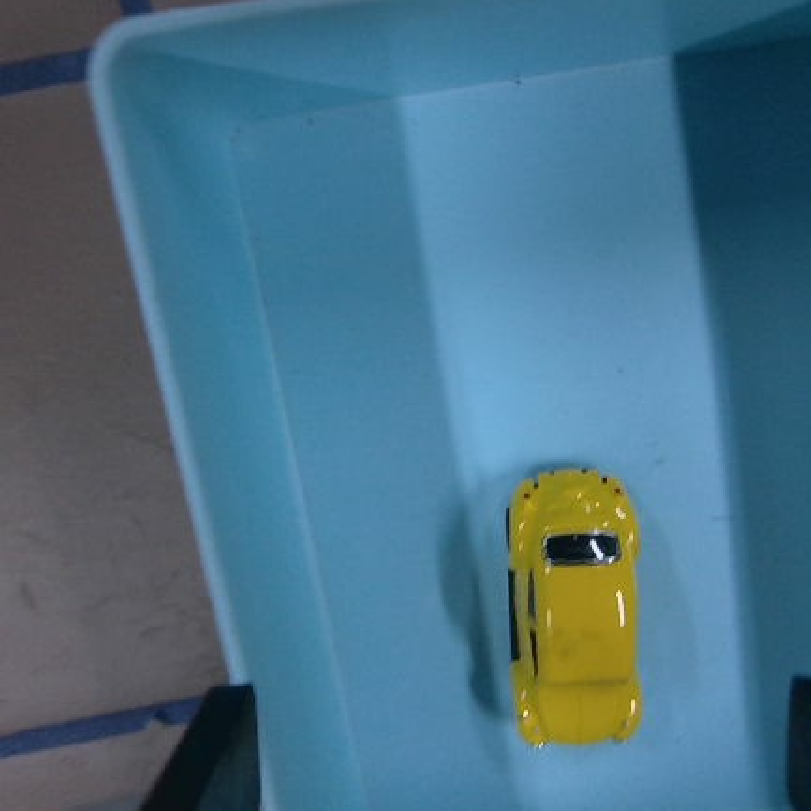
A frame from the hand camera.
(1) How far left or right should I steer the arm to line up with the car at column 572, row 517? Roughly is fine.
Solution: right 3 centimeters
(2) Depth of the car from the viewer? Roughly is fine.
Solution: 30 centimeters
